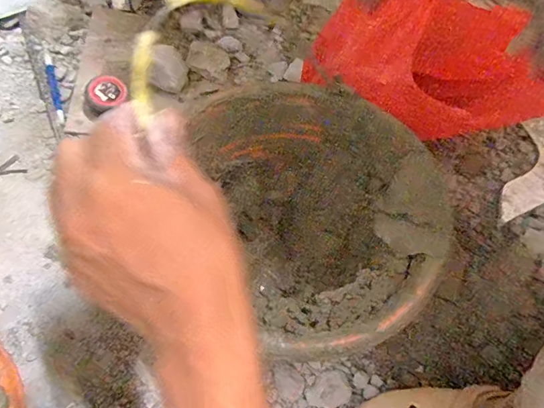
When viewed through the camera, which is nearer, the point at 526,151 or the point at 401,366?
the point at 401,366

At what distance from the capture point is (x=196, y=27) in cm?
68.7

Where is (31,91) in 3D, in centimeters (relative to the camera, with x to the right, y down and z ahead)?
(-34.9, -16.3, 59.8)

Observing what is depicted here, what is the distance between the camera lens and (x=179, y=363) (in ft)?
0.604

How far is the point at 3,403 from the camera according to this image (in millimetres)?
242

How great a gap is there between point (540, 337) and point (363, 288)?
31.0cm

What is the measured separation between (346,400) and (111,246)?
38.4 centimetres

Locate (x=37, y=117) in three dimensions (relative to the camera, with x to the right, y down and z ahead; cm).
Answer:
(-33.0, -12.2, 58.1)

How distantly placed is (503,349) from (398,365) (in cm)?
13.0

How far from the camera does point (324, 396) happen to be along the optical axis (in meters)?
0.472

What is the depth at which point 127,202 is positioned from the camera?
0.596 feet

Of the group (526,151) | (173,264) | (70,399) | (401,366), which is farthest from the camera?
(526,151)

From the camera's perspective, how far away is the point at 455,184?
1.921ft

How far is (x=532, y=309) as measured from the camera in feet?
1.697

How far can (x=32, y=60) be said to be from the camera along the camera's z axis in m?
0.617

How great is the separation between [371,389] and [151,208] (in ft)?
1.294

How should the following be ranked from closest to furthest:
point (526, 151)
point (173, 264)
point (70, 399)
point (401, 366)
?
point (173, 264), point (70, 399), point (401, 366), point (526, 151)

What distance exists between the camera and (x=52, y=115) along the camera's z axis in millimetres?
579

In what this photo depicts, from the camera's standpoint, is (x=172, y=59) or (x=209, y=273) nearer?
(x=209, y=273)

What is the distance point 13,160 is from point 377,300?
0.492 meters

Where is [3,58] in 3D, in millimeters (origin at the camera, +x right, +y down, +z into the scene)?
(-400, -216, 611)

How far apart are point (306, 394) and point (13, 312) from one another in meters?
0.342
